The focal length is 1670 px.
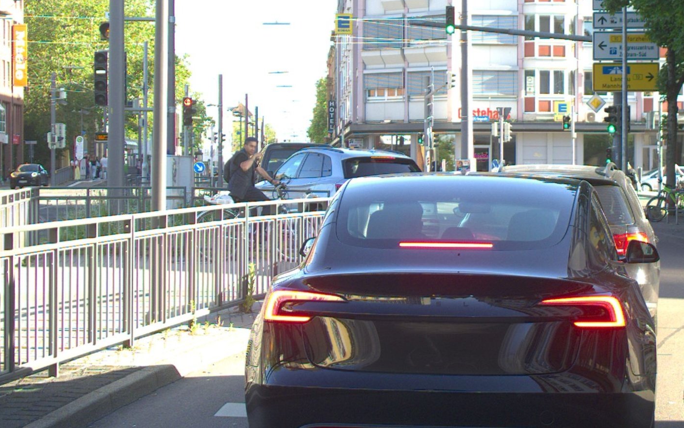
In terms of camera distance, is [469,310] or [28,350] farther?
[28,350]

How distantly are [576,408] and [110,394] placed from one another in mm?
3897

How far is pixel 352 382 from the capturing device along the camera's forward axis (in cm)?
699

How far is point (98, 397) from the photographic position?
9715 mm

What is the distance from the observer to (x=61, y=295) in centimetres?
1031

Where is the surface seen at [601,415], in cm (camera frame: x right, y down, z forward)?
(104, 80, 667)

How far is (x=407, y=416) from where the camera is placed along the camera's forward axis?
6829 millimetres

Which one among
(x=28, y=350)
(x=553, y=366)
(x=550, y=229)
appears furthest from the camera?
(x=28, y=350)

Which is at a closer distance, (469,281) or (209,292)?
(469,281)

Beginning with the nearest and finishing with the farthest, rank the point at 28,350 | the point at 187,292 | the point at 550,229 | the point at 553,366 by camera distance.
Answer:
the point at 553,366
the point at 550,229
the point at 28,350
the point at 187,292

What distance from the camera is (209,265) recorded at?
43.2 ft

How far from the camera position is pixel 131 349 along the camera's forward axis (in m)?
11.8

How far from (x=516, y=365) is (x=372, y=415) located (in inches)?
25.0

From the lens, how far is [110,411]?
9.55m

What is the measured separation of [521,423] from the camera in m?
6.78

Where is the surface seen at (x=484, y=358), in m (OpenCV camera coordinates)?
(0.58, 0.58, 6.81)

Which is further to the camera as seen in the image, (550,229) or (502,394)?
(550,229)

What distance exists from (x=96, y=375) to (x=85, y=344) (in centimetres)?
153

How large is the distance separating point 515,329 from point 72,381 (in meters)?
4.35

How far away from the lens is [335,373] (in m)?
6.81

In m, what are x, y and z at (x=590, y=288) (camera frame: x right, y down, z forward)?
(1.02, 0.31, 6.84)

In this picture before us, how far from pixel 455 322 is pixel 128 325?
5.10 metres

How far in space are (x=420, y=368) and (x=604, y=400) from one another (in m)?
0.76
